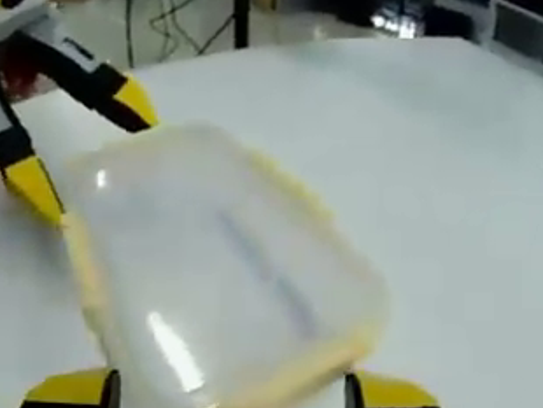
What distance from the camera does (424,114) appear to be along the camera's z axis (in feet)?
1.446

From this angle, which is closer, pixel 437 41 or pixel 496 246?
pixel 496 246

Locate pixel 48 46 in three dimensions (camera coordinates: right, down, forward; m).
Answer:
(-0.141, -0.105, 0.193)

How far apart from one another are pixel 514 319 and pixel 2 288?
351 mm

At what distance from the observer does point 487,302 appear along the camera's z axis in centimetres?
21.8

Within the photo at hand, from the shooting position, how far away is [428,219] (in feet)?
0.921

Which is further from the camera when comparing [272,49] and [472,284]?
[272,49]

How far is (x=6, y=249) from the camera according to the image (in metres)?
0.226

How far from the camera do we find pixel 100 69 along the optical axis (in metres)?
0.213

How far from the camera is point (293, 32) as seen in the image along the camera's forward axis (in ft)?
12.238

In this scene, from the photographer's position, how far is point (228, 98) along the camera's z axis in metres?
0.437

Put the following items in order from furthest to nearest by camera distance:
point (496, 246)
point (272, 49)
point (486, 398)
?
point (272, 49) > point (496, 246) > point (486, 398)

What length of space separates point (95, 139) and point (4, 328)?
0.762 feet

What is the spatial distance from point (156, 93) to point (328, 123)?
0.220 metres

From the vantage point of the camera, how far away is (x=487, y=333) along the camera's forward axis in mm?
199

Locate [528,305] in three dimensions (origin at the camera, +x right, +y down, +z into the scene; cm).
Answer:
(18.9, 7.1, 21.5)

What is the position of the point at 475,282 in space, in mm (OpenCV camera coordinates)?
(147, 54, 231)

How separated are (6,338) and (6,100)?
145 mm

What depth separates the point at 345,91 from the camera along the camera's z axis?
1.564 ft

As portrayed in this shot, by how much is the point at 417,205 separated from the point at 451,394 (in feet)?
0.535

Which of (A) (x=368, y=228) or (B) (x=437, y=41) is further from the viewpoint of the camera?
(B) (x=437, y=41)

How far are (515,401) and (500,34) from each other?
2243mm

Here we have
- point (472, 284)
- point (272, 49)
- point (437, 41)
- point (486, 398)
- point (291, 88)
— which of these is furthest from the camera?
point (437, 41)
